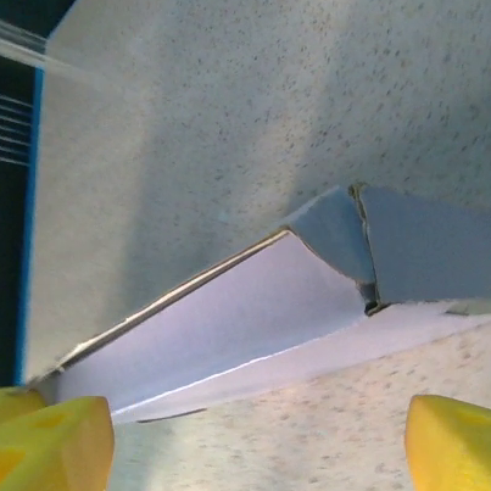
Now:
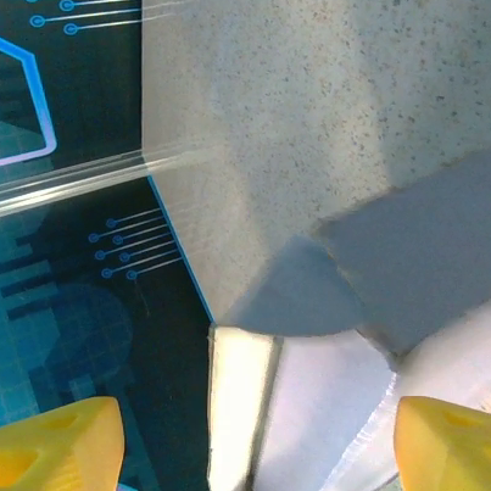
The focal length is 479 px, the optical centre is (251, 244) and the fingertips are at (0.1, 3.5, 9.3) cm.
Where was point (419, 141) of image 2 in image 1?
[344, 163]
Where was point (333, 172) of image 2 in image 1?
[252, 154]
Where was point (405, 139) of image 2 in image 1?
[333, 156]
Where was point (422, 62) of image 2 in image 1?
[380, 106]
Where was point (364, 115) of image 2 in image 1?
[309, 121]
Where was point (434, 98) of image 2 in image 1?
[374, 136]
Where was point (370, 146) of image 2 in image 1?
[300, 148]
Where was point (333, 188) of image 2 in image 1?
[244, 167]
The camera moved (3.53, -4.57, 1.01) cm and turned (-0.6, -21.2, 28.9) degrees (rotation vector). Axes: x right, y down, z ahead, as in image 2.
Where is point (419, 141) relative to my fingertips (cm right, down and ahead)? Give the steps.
Match in image 1: (344, 163)
Lens distortion: small
Corrected for the turn = (344, 163) rotated by (0.6, 21.2, -28.9) degrees = (480, 59)
Parallax in y = 59 - 141 = -82 px
Pixels from centre = 59 - 244 = -185 px
Depth = (focal length × move down - pixels from centre × move ahead) / parallax = (479 × (-4.57) - (-185) × 1.01) / (-82) = (-2189.03 - (-186.85)) / (-82) = -2002.18 / (-82) = 24.4 cm
Right of the camera = (x - centre x) × depth / focal length = (419 - 251) × 24.4 / 479 = 8.6 cm
Down from the camera = (y - centre y) × depth / focal length = (141 - 244) × 24.4 / 479 = -5.2 cm
From the fingertips = (right, down, depth) - fingertips = (8.6, -5.2, 24.4) - (0.1, 3.5, 9.3) = (8.5, -8.7, 15.1) cm
Would the fingertips close on that exact spot? no
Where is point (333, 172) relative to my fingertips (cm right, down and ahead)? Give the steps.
Match in image 1: (252, 154)
Lens distortion: small
Corrected for the turn = (252, 154) rotated by (0.6, 21.2, -28.9) degrees = (381, 110)
Parallax in y = 110 - 172 = -62 px
Pixels from centre = 110 - 244 = -134 px
Depth = (focal length × move down - pixels from centre × move ahead) / parallax = (479 × (-4.57) - (-134) × 1.01) / (-62) = (-2189.03 - (-135.34)) / (-62) = -2053.69 / (-62) = 33.1 cm
Right of the camera = (x - centre x) × depth / focal length = (333 - 251) × 33.1 / 479 = 5.7 cm
Down from the camera = (y - centre y) × depth / focal length = (172 - 244) × 33.1 / 479 = -5.0 cm
From the fingertips = (right, down, depth) - fingertips = (5.7, -5.0, 33.1) - (0.1, 3.5, 9.3) = (5.6, -8.5, 23.8) cm
Would the fingertips close on that exact spot? no
